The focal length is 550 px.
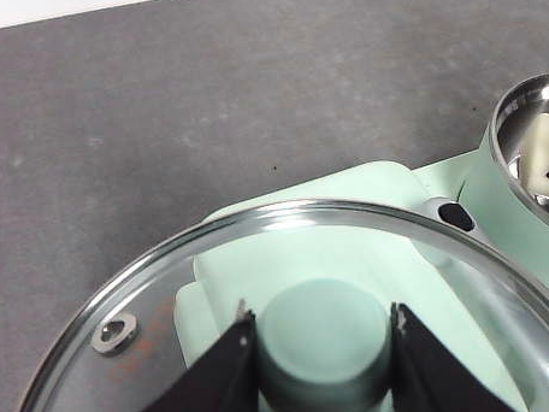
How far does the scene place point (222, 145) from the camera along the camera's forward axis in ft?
1.693

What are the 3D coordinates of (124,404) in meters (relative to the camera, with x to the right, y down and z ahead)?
(-0.045, 0.061, 0.174)

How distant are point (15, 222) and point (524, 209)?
38.4 centimetres

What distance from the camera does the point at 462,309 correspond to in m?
0.216

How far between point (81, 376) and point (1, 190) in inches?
14.35

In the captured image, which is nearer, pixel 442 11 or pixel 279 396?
pixel 279 396

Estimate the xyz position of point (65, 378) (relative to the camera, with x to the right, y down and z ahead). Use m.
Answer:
(-0.057, 0.048, 0.159)

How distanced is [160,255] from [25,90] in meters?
0.446

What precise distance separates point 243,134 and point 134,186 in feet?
0.366

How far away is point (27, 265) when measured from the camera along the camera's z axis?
1.435 ft

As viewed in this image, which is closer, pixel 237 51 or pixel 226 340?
pixel 226 340

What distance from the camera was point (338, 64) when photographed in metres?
0.589

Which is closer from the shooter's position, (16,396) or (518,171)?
(518,171)

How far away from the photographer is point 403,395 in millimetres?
100

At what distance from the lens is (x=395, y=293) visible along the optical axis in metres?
0.225

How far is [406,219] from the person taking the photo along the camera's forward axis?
0.179 m

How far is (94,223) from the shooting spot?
46.2 cm

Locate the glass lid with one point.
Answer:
(508, 339)
